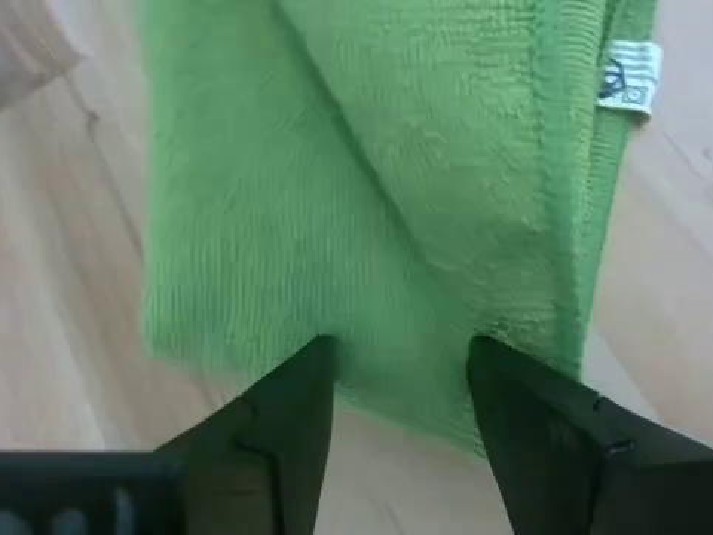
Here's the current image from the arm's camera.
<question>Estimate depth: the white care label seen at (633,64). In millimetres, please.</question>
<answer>Looks like 133 mm.</answer>
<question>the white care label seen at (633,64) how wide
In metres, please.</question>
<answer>It measures about 0.015 m.</answer>
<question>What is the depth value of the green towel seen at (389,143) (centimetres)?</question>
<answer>The camera is 10.1 cm from the green towel seen at (389,143).</answer>
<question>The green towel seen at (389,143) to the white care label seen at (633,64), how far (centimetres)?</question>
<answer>Looks like 8.3 cm.</answer>
